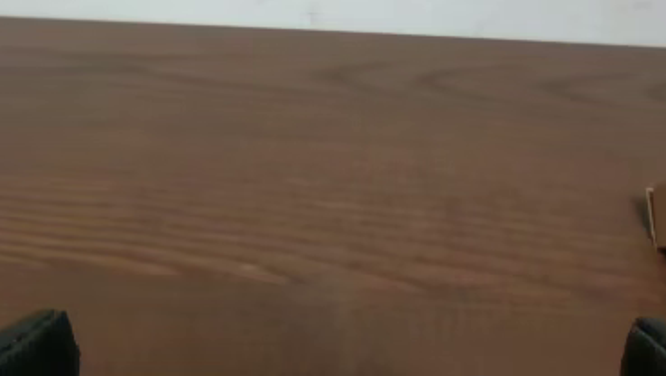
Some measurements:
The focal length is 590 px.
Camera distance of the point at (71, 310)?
The distance from the camera to the point at (71, 310) is 31.1 cm.
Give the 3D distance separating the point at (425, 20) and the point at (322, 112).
The distance from the point at (425, 20) to the point at (322, 112) is 17.6 cm.
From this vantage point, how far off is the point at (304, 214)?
The point at (304, 214) sits 37.5 cm from the camera.
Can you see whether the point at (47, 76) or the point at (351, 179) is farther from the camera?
Of the point at (47, 76) and the point at (351, 179), the more distant from the viewpoint is the point at (47, 76).
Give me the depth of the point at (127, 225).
The camera is separated from the point at (127, 225) by 36.3 cm.
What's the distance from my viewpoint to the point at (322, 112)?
Looking through the camera, the point at (322, 112) is about 47.2 cm away.
